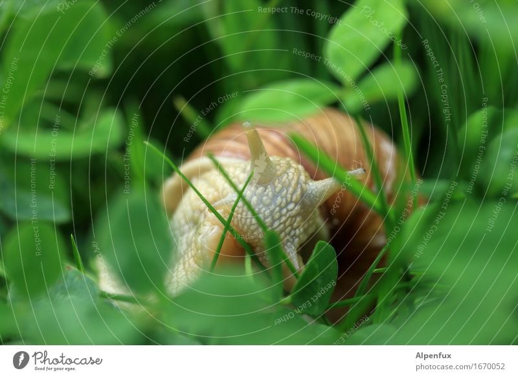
<question>the brown snail shell or the green leaf at x=240, y=313 nearer to camera</question>
<answer>green leaf</answer>
<question>What distance separates the light green leaf at x=136, y=238 from the camera (inches)? No need to be exact. Number only.</question>
<answer>5</answer>
<question>How far from the camera would you say the blade of grass at x=404, y=119 is (inches)? No need to be exact. Number only.</question>
<answer>5</answer>
<question>What's the straight distance from the brown snail shell at x=341, y=205 over to the light green leaf at x=136, y=238 (inches)? No need to be exact. Number only.</question>
<answer>2</answer>
<question>Which sits further from the lens, the point at x=185, y=10 or the point at x=456, y=186?</question>
<answer>point at x=185, y=10</answer>
<question>How far from the camera would you say the point at x=326, y=221 is (inches)? No need to be exact. Number only.</question>
<answer>6</answer>
<question>What's the 3D distance the blade of grass at x=404, y=119 to the point at x=326, y=221 (inches)? No need to be exact. Number only.</question>
<answer>1</answer>
